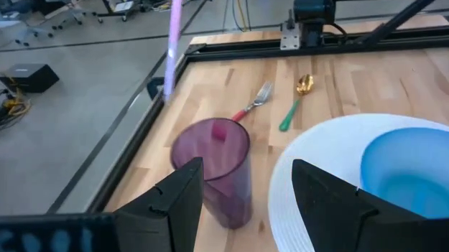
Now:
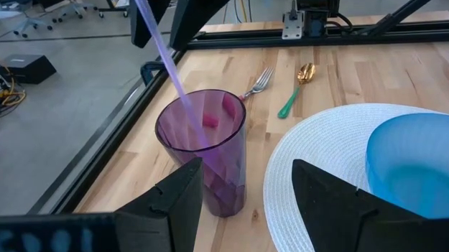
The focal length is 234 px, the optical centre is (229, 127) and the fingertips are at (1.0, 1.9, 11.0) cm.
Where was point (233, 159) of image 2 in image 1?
[239, 172]
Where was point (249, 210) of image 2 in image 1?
[256, 221]
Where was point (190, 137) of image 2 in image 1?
[199, 153]
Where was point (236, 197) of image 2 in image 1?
[244, 210]
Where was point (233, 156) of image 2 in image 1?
[238, 169]
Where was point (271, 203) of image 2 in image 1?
[275, 214]
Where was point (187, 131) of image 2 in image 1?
[196, 147]
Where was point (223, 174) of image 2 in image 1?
[229, 186]
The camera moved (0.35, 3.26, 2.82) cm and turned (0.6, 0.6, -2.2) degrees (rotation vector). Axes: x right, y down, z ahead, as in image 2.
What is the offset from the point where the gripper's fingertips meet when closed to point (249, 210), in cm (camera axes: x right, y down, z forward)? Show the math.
In image 1: (256, 221)
Lens distortion: small
Corrected for the turn = (256, 221) rotated by (-0.6, -0.6, 2.2) degrees = (250, 225)
Disparity in y = 225 - 210 = 15 px
Pixels from centre = 225 - 127 = 98 px
Depth = (focal length * move down - pixels from centre * move ahead) / disparity = (234 * 3.26 - 98 * 2.82) / 15 = (762.84 - 276.36) / 15 = 486.48 / 15 = 32.4 cm
Right of the camera = (x - centre x) * depth / focal length = (249 - 229) * 32.4 / 234 = 2.8 cm
Down from the camera = (y - centre y) * depth / focal length = (210 - 127) * 32.4 / 234 = 11.5 cm
From the fingertips = (right, down, depth) - fingertips = (2.8, 11.5, 32.4) - (1.0, 1.9, 11.0) = (1.8, 9.6, 21.4) cm
Is that point where the fingertips would close? no
